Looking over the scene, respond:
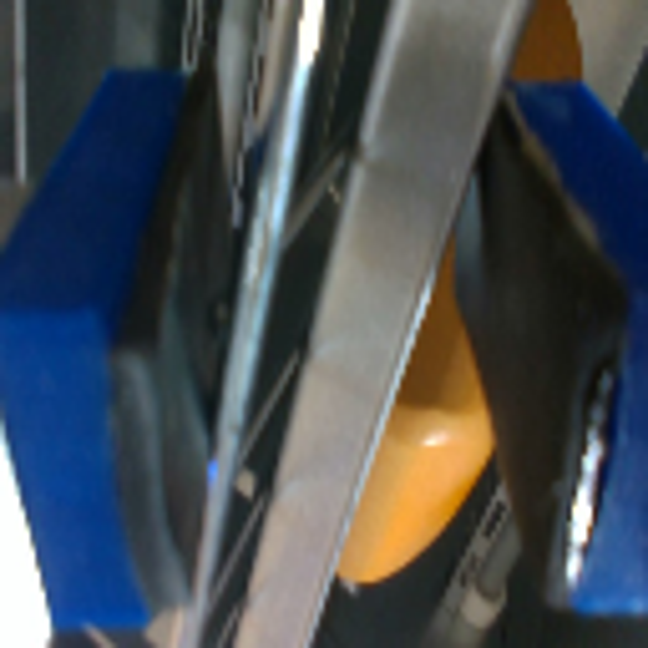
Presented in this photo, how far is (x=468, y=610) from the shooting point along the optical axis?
0.25 meters

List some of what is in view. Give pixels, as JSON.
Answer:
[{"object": "pan", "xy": [382, 356]}, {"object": "bread", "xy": [417, 483]}, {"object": "clamp", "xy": [356, 341]}]
